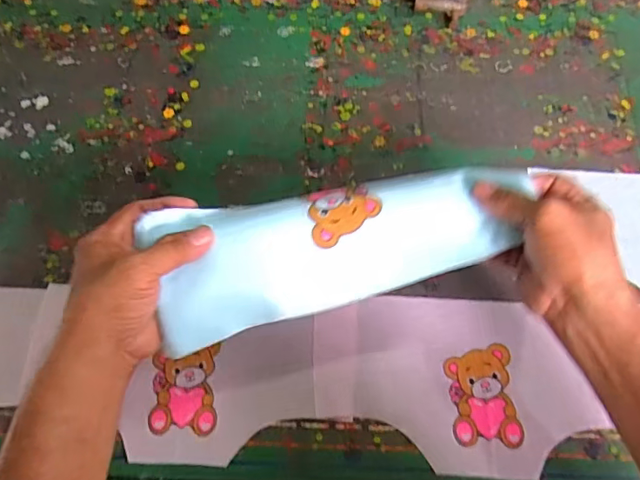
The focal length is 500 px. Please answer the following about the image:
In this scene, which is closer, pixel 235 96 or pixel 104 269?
pixel 104 269

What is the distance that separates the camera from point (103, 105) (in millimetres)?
592

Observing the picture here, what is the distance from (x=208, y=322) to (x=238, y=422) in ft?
0.394

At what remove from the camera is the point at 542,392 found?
1.464 feet

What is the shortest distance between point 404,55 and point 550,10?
0.204 m

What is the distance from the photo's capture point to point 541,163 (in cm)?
54.8

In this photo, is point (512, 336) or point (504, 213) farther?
point (512, 336)

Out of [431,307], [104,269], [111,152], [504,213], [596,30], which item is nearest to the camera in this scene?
[104,269]

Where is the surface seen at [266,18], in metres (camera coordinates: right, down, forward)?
(-0.069, -0.285, 0.646)

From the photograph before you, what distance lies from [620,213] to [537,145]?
0.110 metres

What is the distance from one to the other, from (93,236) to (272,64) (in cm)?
34.2

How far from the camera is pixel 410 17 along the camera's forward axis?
64.0 cm

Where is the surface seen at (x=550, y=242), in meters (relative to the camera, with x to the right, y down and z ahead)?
(0.159, 0.002, 0.348)

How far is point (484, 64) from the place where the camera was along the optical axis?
60.5cm

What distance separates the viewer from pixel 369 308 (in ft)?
1.575

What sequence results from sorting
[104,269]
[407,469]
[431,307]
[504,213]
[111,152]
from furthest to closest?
1. [111,152]
2. [431,307]
3. [407,469]
4. [504,213]
5. [104,269]

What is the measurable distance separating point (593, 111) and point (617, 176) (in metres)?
0.088

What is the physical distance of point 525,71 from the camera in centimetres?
60.2

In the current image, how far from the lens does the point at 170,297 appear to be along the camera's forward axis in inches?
14.75

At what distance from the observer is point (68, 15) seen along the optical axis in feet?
2.159

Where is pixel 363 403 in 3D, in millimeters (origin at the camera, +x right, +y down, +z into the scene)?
(38, 147, 449)

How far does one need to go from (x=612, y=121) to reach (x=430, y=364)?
35.7 cm

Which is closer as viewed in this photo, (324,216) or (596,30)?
(324,216)
